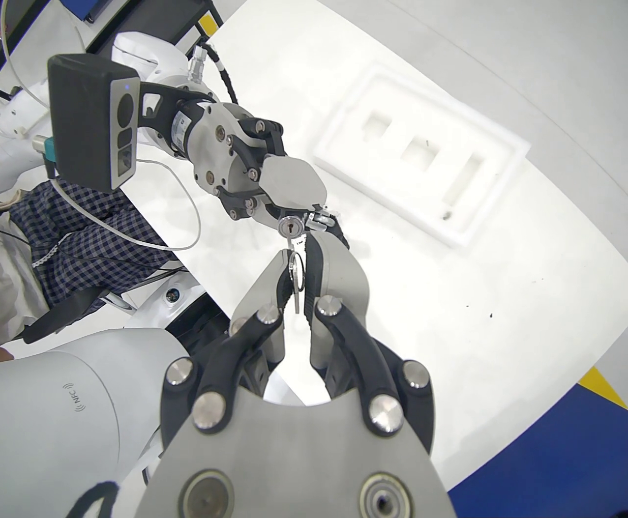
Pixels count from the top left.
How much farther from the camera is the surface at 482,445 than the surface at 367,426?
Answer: 0.36 m.
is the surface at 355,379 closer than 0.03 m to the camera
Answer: No.
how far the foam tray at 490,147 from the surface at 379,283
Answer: 0.31 m.
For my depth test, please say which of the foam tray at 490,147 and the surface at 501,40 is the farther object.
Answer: The surface at 501,40.
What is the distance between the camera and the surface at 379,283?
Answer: 0.44 m.
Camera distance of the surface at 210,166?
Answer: 0.20 m.
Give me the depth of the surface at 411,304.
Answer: 0.43 m.
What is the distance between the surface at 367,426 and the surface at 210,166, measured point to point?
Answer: 0.21 m.
